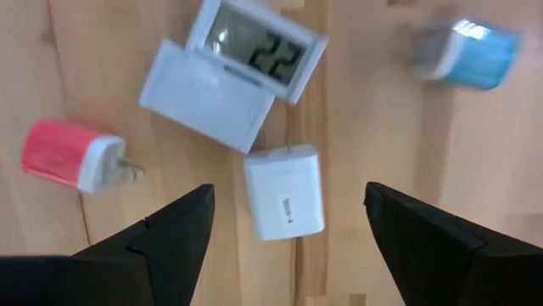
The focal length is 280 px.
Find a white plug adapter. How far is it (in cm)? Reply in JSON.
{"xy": [282, 169], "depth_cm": 14.2}
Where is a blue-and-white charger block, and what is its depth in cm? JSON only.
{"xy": [467, 51], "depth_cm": 13.0}
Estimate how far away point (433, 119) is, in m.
0.166
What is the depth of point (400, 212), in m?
0.084
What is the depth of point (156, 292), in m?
0.064
